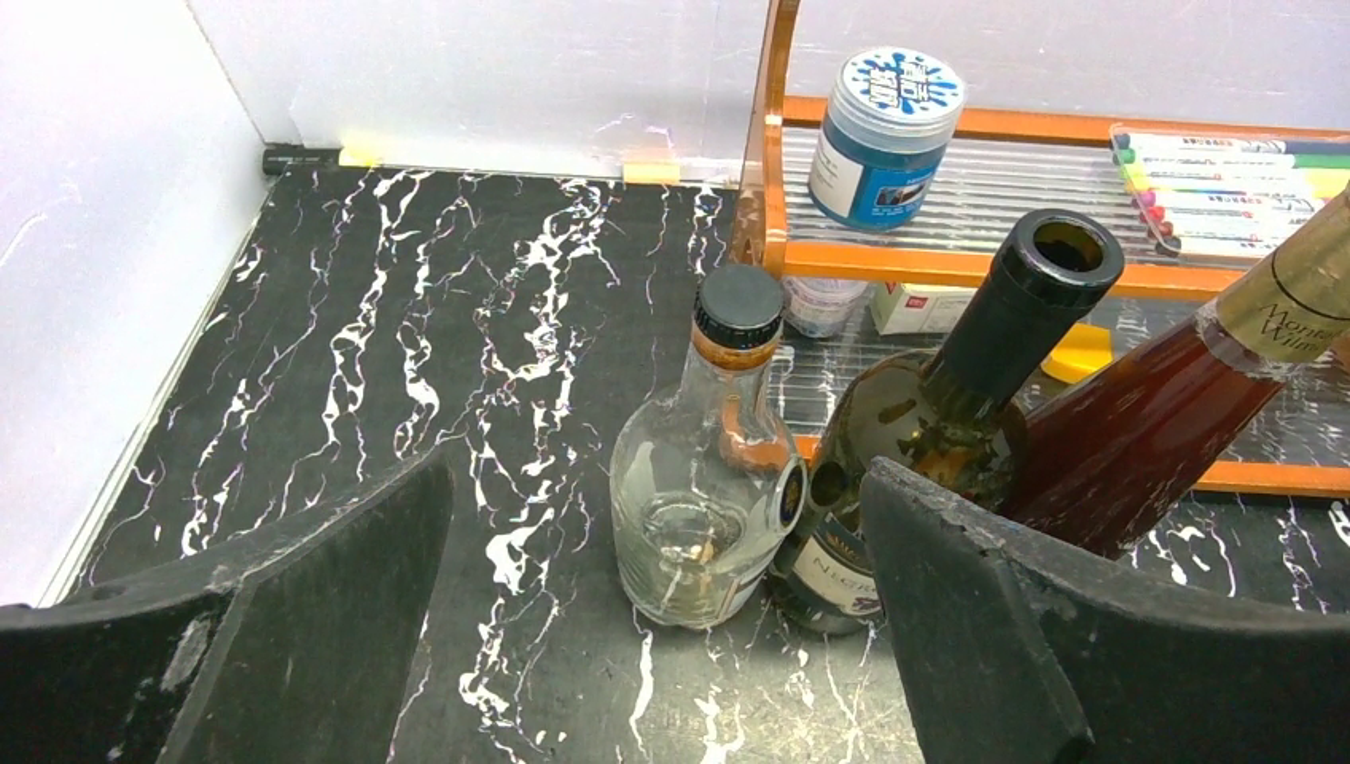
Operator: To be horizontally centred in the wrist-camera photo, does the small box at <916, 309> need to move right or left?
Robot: left
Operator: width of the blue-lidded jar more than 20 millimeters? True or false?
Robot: true
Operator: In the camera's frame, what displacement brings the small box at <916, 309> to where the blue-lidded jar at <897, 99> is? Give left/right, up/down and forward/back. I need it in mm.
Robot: left by 65 millimeters, then up by 83 millimeters, then back by 153 millimeters
